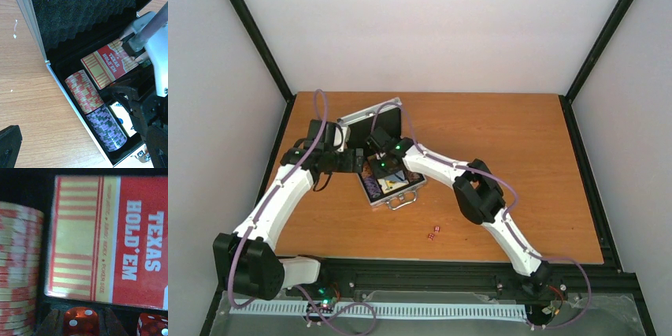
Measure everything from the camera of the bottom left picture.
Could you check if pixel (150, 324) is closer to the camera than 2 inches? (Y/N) N
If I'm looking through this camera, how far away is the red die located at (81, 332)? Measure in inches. approximately 3.4 inches
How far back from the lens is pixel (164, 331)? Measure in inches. approximately 3.9 inches
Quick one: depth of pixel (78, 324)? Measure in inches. approximately 3.4 inches
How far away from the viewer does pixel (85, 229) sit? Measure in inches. approximately 4.0 inches
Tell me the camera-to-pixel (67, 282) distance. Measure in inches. approximately 4.0 inches
